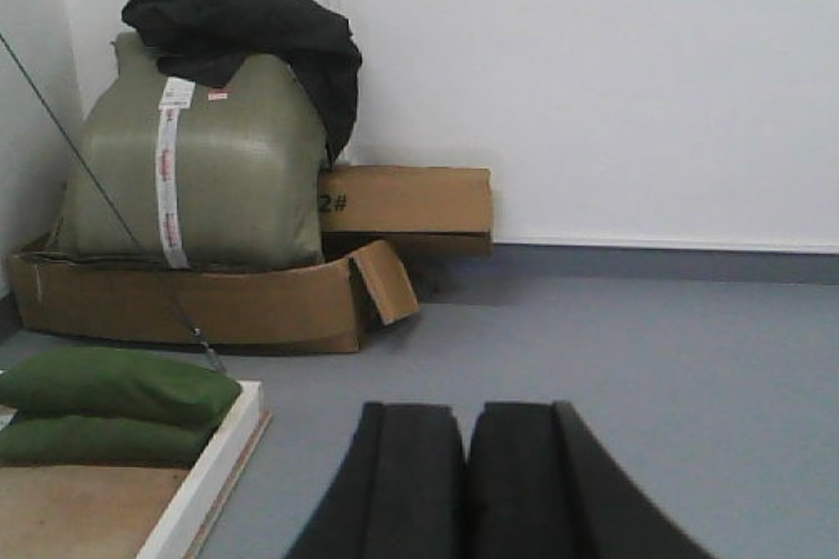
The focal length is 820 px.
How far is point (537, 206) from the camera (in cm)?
242.6
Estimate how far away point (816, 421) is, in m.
1.754
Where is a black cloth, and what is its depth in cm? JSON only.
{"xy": [209, 15], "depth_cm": 199.9}
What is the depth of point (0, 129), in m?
2.070
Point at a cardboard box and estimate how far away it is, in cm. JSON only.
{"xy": [431, 211], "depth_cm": 215.2}
